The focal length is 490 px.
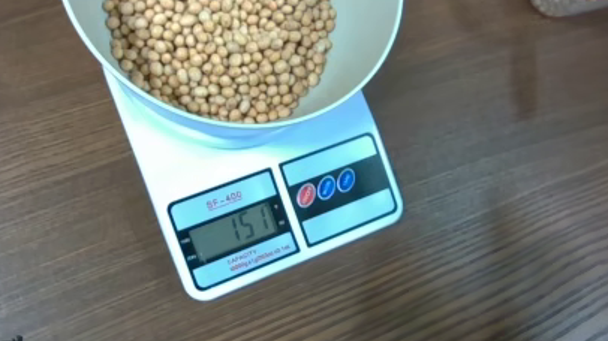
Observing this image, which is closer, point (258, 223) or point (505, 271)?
point (258, 223)

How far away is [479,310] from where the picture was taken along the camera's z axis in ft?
1.13

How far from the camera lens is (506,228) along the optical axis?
0.36 meters

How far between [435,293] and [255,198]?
0.14m

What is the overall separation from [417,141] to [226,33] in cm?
16.1

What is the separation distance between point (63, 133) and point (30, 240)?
68 millimetres

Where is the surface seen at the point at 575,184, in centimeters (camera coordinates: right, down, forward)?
(20.8, 1.2, 38.9)

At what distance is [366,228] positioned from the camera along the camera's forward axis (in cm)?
31.8

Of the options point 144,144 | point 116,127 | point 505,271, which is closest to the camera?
point 144,144

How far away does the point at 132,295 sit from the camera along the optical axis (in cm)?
28.2

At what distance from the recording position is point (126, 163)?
298 millimetres

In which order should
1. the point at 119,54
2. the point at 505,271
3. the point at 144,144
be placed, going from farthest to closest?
1. the point at 505,271
2. the point at 144,144
3. the point at 119,54

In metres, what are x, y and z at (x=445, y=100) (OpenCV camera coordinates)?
(0.104, -0.051, 0.373)

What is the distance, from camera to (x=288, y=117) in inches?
10.97

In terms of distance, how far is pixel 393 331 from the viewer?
32.2cm

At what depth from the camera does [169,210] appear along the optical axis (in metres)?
0.28

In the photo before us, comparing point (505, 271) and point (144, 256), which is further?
point (505, 271)

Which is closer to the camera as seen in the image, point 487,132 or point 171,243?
point 171,243

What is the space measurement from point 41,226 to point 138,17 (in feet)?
0.44

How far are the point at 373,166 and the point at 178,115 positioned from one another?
5.94 inches

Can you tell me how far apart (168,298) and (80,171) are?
9.5 centimetres

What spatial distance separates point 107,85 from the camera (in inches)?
12.04

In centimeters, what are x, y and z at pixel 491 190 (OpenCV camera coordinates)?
(13.7, 1.5, 36.7)
